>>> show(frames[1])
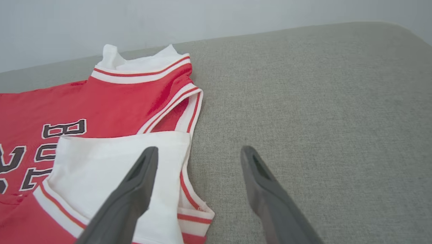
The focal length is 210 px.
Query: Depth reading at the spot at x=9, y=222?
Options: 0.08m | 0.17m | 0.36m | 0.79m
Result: 0.17m
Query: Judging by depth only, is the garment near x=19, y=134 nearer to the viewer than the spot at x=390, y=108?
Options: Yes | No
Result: No
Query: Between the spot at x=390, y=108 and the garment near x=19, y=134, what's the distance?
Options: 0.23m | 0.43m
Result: 0.43m
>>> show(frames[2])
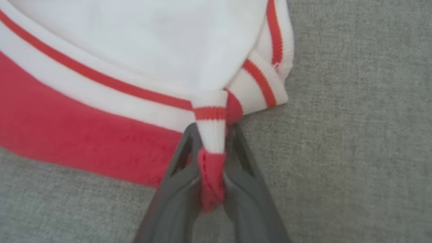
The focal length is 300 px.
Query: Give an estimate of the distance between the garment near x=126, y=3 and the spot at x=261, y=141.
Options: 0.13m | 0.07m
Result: 0.07m
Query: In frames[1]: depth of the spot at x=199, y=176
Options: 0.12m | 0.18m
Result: 0.18m
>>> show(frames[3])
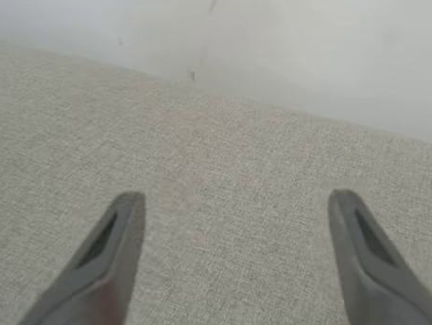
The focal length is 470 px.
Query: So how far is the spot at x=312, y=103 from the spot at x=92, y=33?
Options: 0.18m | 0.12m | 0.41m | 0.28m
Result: 0.28m
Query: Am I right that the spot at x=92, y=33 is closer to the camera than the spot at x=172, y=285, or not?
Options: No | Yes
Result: No
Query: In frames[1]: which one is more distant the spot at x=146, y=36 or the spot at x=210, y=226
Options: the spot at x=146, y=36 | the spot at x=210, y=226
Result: the spot at x=146, y=36
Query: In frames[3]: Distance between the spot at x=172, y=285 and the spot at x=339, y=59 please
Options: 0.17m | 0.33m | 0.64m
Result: 0.33m
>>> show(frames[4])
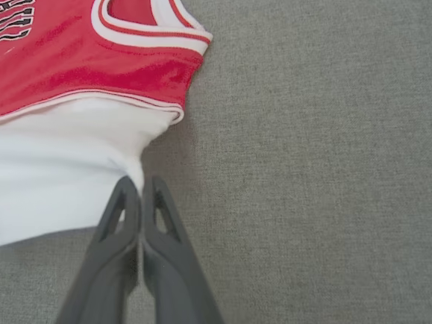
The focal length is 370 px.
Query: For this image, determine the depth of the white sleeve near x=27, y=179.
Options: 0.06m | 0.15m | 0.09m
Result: 0.15m
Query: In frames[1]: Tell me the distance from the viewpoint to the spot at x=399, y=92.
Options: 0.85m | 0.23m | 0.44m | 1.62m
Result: 0.23m
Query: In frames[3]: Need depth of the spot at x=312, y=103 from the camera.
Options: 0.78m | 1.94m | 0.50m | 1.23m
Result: 0.50m
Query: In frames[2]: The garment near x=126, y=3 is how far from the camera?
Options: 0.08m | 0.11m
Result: 0.11m
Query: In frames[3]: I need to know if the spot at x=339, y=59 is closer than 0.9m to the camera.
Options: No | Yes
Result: Yes
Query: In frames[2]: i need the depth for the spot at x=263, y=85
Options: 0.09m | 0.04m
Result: 0.09m
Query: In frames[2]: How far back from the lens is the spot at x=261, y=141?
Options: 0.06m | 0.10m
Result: 0.10m
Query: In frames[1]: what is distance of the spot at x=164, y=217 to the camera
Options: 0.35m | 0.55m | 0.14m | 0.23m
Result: 0.14m
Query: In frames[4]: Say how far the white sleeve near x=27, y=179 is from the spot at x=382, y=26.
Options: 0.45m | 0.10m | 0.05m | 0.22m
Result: 0.22m
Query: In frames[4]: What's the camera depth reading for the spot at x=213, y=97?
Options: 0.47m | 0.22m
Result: 0.22m
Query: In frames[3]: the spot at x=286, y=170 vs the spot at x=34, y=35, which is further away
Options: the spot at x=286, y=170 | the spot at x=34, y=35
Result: the spot at x=34, y=35
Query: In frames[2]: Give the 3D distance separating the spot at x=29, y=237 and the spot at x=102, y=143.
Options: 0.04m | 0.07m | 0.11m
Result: 0.04m
